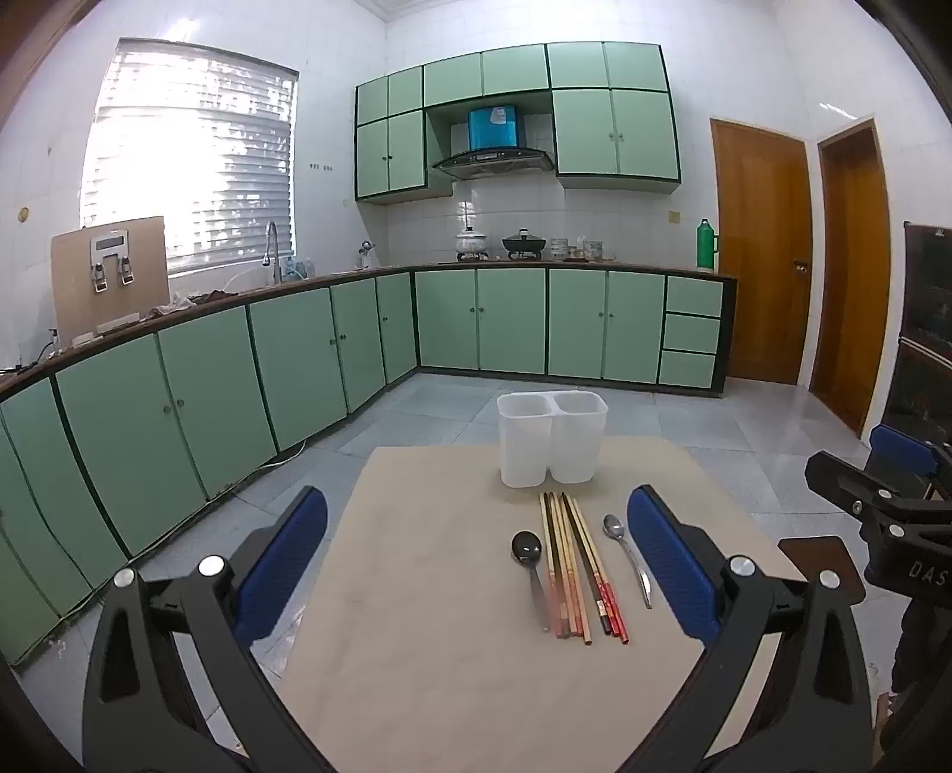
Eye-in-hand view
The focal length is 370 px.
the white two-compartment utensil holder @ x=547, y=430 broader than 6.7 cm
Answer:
Yes.
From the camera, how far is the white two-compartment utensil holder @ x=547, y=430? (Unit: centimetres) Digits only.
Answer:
47.8
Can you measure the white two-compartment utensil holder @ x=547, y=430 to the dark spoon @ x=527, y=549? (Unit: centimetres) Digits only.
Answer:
16.0
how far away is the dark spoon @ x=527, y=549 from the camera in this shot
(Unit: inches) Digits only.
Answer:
15.3
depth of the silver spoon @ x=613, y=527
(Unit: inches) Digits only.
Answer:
16.4
